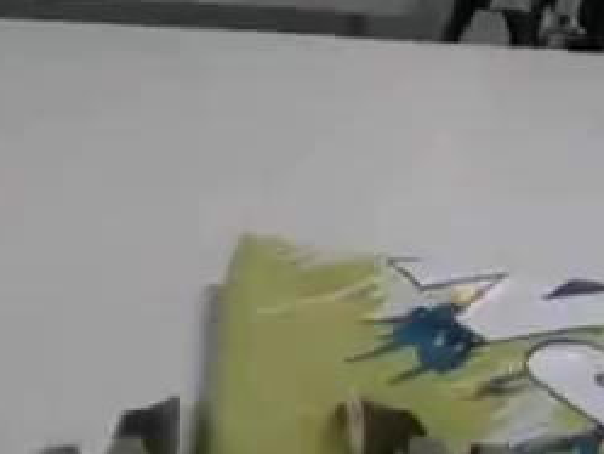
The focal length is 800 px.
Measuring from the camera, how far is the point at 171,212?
0.336m

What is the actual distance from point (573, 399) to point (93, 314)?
0.154 metres

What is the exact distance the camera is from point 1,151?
0.365 meters

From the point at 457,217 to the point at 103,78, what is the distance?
22.4cm

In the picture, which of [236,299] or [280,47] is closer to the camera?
[236,299]

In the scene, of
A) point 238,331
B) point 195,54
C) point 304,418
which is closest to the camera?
point 304,418

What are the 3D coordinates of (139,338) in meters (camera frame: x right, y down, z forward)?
(-0.054, 0.037, 0.261)

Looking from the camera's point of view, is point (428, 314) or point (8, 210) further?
point (8, 210)

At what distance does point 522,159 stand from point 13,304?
27.5 centimetres

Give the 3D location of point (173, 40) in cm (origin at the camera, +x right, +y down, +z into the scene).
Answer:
(-8.7, -12.5, 53.2)

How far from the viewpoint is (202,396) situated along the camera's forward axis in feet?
0.784

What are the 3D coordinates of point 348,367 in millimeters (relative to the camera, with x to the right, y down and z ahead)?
(13, 43, 244)

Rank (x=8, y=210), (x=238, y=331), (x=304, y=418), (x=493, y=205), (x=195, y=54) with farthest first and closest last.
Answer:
(x=195, y=54) > (x=493, y=205) > (x=8, y=210) > (x=238, y=331) > (x=304, y=418)

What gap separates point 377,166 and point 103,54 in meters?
0.202

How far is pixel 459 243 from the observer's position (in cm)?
34.4

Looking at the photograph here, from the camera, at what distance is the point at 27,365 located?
0.241 m

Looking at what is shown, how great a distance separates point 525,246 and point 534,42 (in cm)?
90.6

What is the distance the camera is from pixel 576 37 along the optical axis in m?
1.144

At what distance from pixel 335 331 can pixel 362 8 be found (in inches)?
32.76

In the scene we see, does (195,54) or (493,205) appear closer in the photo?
(493,205)

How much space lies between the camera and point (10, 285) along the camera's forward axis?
27.6cm

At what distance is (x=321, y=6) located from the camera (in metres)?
1.021

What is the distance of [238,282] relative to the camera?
281 mm
